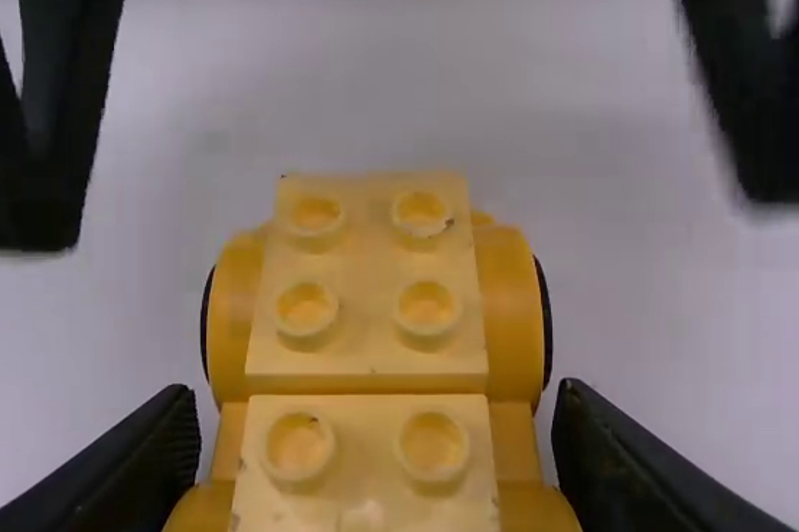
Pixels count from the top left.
From the tips of the fingers, how far is it to the yellow top block at [341, 470]? Answer: 2.7 centimeters
